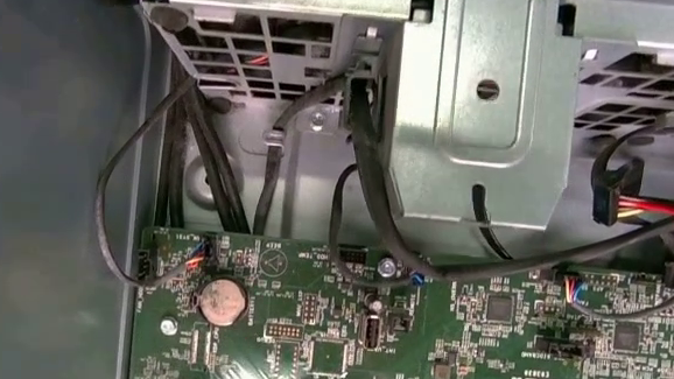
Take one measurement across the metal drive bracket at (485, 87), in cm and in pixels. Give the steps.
Physical size ~ 5.0 cm
Endpoints: (388, 79), (574, 96)
Size in the image = sqrt((574 - 388)**2 + (96 - 79)**2) = 187 px
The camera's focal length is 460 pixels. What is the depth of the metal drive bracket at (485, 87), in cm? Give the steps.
Distance from the camera = focal length * physical size / size in the image = 460 * 5.0 / 187 = 12.3 cm
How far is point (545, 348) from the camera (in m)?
0.20
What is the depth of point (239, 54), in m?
0.16
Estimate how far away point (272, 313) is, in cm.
20.7
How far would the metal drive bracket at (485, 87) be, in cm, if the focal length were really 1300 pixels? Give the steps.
Distance from the camera = focal length * physical size / size in the image = 1300 * 5.0 / 187 = 34.8 cm
